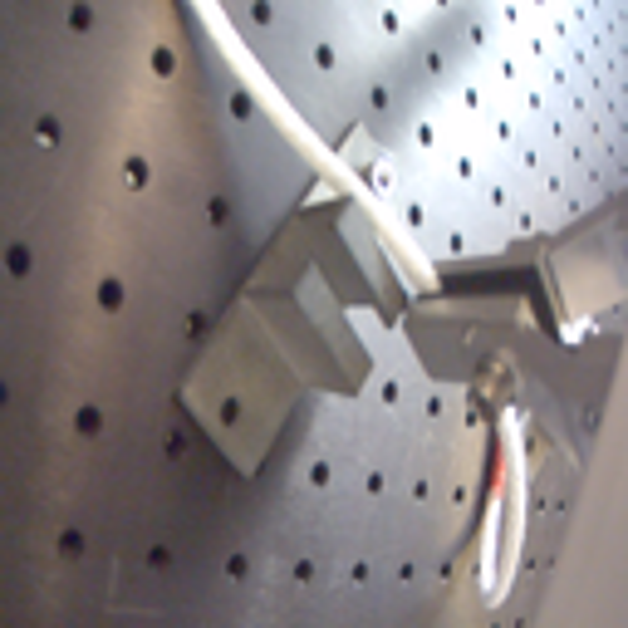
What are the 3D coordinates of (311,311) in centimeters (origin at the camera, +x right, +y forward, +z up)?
(-0.2, 12.8, 0.1)

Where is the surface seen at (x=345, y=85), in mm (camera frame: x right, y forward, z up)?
(9, 169, 59)

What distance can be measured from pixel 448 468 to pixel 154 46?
16.1 centimetres

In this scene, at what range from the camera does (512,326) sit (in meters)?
0.104

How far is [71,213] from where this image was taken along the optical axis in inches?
4.66

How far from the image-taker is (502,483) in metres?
0.228

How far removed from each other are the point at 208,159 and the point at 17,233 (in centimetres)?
5.5

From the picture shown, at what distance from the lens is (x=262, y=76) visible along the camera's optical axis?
0.136 m

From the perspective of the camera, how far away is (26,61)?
0.109m

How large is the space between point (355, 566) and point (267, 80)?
131 mm

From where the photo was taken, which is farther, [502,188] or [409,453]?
[502,188]

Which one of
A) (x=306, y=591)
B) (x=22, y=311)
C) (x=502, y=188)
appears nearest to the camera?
(x=22, y=311)

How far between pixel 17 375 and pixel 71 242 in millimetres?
28

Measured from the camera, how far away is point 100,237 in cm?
12.3

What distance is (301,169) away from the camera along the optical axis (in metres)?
0.159

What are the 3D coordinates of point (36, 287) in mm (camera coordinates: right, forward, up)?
(-69, 114, 6)

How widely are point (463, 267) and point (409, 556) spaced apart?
3.98 inches

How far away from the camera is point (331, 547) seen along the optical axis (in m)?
0.169

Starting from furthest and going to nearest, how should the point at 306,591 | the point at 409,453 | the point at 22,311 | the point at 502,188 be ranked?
the point at 502,188, the point at 409,453, the point at 306,591, the point at 22,311

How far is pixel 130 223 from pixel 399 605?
5.77 inches

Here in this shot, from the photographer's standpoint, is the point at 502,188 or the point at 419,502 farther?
the point at 502,188

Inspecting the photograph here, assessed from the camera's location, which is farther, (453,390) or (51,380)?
(453,390)

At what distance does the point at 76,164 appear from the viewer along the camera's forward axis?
0.389 ft
